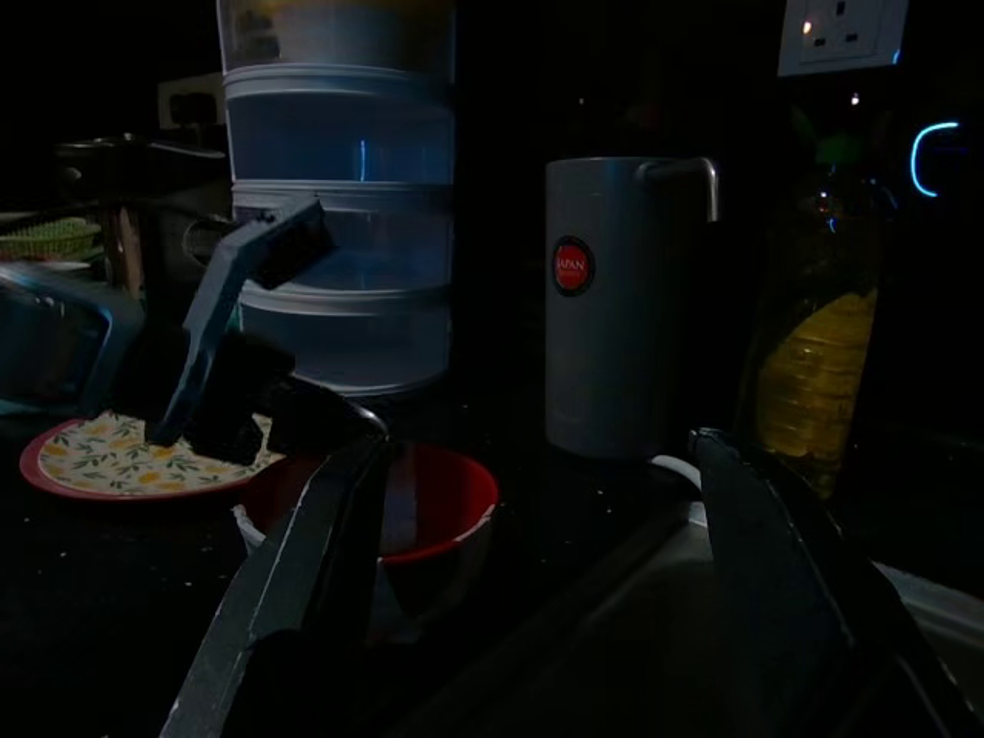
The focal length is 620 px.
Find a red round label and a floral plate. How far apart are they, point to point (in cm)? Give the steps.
Red round label: at (572, 257), depth: about 48.1 cm
Floral plate: at (89, 460), depth: about 45.1 cm
Gap across the image: about 38.8 cm
Depth gap = 48.1 - 45.1 = 3.0 cm
Straight-line distance = sqrt(gap across the image^2 + depth gap^2) = sqrt(38.8^2 + 3.0^2) = 38.9 cm
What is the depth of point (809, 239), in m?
0.434
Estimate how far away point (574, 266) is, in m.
0.481
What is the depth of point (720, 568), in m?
0.094
